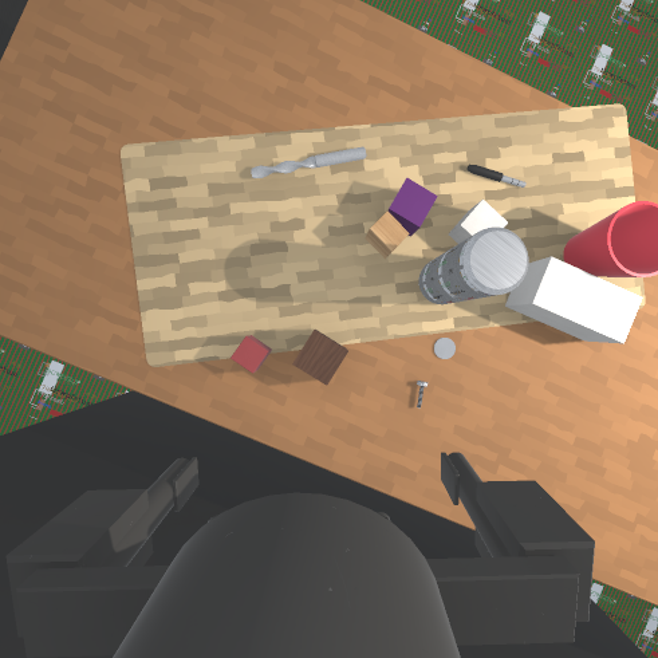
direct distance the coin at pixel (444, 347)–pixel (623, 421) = 24.2 cm.
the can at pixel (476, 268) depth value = 25.1 cm.
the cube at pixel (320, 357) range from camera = 34.4 cm.
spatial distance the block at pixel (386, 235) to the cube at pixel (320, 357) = 14.3 cm.
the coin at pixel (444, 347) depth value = 38.5 cm.
